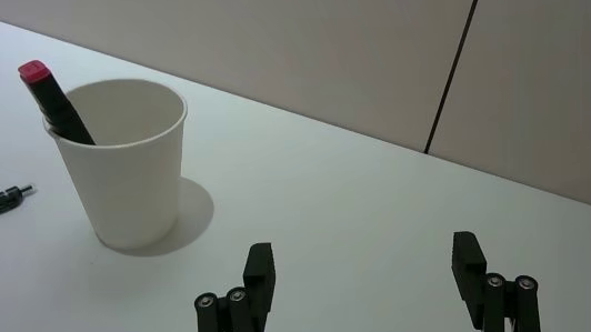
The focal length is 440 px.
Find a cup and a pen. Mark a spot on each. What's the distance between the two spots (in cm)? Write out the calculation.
Cup: pixel (124, 177), depth: about 28.8 cm
Pen: pixel (62, 119), depth: about 26.4 cm
Difference across the image: about 4.6 cm
Depth difference = 28.8 - 26.4 = 2.4 cm
Total distance = sqrt(difference across the image^2 + depth difference^2) = sqrt(4.6^2 + 2.4^2) = 5.2 cm
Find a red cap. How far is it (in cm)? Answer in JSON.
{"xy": [33, 71], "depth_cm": 24.2}
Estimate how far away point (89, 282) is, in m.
0.320
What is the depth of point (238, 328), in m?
0.143
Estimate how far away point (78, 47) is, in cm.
57.7
